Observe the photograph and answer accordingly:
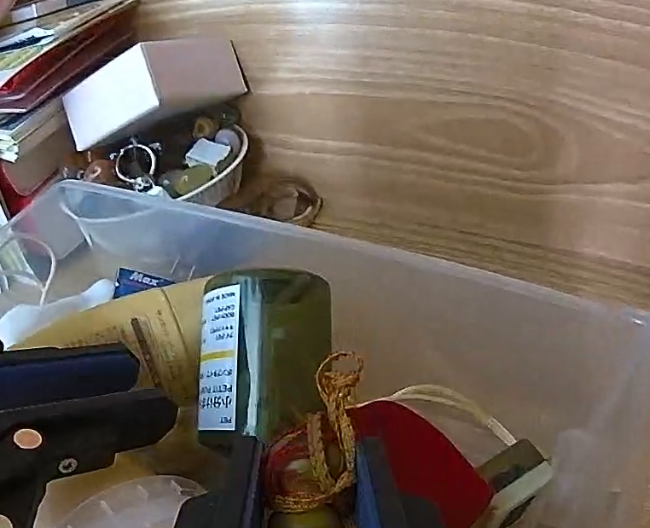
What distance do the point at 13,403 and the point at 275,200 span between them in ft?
0.673

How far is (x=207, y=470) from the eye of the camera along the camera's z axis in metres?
0.149

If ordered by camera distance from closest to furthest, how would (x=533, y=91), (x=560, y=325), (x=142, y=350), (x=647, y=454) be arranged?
1. (x=647, y=454)
2. (x=560, y=325)
3. (x=142, y=350)
4. (x=533, y=91)

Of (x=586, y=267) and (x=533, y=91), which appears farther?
(x=586, y=267)

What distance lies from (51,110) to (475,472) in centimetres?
26.5

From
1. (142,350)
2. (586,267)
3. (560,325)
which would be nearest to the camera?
(560,325)

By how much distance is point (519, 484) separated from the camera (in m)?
0.137

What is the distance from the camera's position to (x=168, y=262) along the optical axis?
22.9cm

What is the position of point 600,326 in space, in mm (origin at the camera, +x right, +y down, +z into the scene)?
(79, 16, 136)

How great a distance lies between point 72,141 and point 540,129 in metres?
0.251

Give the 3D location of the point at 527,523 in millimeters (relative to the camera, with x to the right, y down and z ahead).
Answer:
(70, 86, 153)

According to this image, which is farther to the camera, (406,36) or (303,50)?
(303,50)

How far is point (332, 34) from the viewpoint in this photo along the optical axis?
0.826 feet

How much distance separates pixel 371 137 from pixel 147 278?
13.9 cm

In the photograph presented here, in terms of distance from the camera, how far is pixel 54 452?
4.06 inches

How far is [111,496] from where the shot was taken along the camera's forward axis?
11.1 centimetres

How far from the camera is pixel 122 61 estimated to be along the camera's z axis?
0.226 metres

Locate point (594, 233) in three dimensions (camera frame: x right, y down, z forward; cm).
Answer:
(14.3, -1.9, 25.3)

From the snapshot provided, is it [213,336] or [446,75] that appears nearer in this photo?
[213,336]

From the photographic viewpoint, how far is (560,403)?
162mm

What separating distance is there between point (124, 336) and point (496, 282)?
120 mm

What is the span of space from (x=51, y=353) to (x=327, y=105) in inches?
7.76

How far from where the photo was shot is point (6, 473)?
88mm
